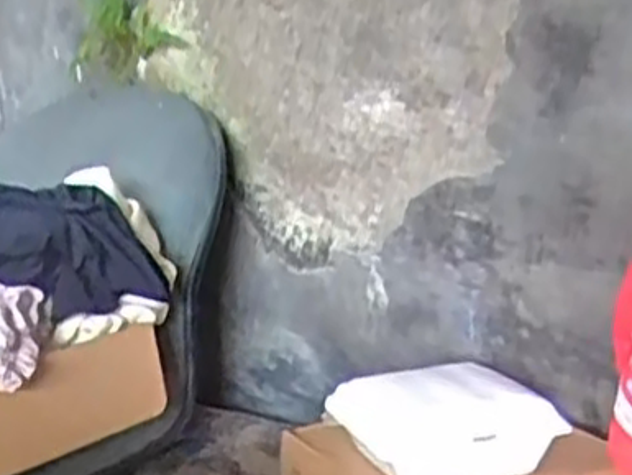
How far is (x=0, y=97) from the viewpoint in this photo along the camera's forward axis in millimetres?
1504

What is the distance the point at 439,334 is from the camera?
1.16m

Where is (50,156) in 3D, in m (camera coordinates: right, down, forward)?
(-0.339, -0.102, 1.286)

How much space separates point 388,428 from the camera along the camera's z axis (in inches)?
35.40

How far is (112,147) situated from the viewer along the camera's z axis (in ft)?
4.05

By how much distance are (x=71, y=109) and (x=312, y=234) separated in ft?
1.13

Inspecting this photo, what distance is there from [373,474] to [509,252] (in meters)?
0.30

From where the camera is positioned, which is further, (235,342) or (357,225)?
(235,342)

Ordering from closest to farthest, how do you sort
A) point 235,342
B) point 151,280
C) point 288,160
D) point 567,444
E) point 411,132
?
point 567,444 < point 151,280 < point 411,132 < point 288,160 < point 235,342

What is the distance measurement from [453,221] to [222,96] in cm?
33.3

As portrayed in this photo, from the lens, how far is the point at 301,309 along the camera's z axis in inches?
49.86

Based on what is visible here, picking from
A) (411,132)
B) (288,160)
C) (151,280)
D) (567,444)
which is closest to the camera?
(567,444)

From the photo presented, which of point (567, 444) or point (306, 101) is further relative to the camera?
point (306, 101)

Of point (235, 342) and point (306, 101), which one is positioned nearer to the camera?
point (306, 101)

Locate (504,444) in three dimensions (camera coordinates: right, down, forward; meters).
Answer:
(0.161, 0.176, 0.880)

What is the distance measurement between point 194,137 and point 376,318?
30.1cm

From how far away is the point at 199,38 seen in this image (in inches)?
48.88

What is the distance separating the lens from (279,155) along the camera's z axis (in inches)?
47.98

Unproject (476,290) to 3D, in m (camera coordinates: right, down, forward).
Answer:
(0.173, 0.057, 1.107)

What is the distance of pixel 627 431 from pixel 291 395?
54.6 centimetres

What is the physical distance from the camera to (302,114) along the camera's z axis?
118.1cm

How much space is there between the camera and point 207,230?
1126 millimetres

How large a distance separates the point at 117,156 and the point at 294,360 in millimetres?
339
